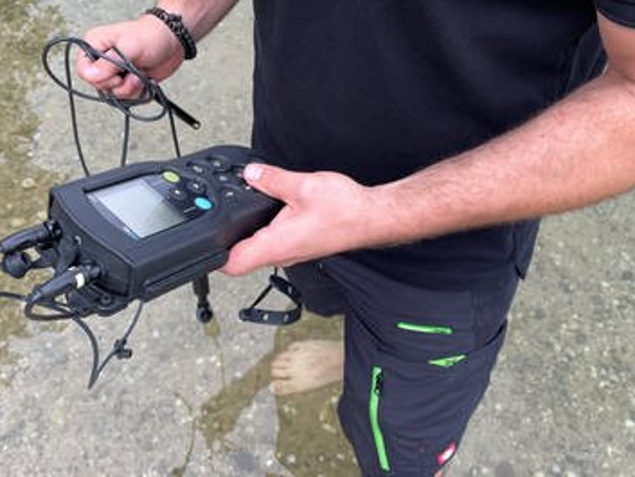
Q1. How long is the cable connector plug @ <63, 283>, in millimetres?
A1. Roughly 65 mm at its longest.

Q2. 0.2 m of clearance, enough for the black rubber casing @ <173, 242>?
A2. Yes

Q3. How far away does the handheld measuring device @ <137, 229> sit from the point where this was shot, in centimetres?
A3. 95.6 cm.

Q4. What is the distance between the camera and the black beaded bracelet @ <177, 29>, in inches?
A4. 46.1 in, roughly.

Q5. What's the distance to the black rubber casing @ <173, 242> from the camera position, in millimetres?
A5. It's 955 mm away.

